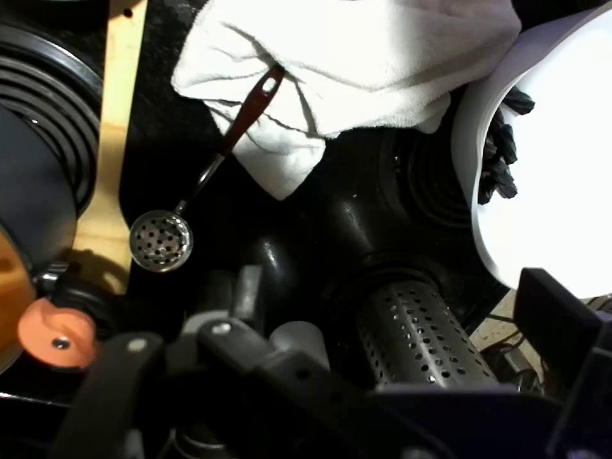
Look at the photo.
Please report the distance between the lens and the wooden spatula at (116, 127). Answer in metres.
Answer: Roughly 0.412 metres.
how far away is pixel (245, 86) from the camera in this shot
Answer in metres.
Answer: Approximately 0.394 metres.
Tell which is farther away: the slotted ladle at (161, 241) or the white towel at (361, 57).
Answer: The slotted ladle is the farther one.
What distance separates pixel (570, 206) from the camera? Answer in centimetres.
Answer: Somewhere near 50.6 centimetres.
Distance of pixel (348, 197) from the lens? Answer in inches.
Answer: It's about 19.9 inches away.
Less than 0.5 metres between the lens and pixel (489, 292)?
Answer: Nope.
